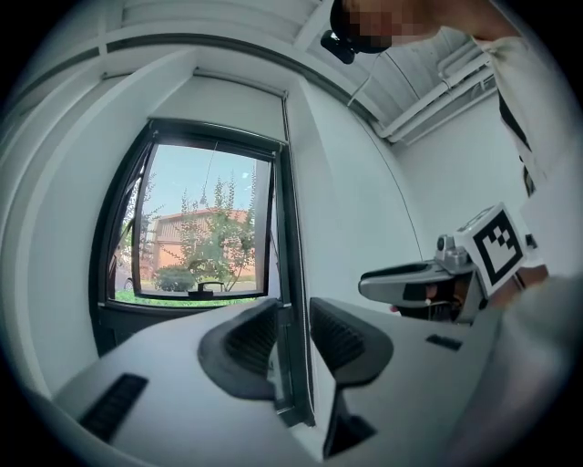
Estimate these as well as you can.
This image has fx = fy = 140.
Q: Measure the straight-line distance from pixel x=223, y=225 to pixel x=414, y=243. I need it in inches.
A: Just about 44.0 inches.
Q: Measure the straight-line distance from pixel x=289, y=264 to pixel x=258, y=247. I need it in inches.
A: Just about 9.6 inches.
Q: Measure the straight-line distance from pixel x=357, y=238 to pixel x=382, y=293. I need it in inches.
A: Just about 10.9 inches.
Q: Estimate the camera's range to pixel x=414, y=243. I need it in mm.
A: 693 millimeters.
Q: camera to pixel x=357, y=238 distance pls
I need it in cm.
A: Looks like 38.8 centimeters.
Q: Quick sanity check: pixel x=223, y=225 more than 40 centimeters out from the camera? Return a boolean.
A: True
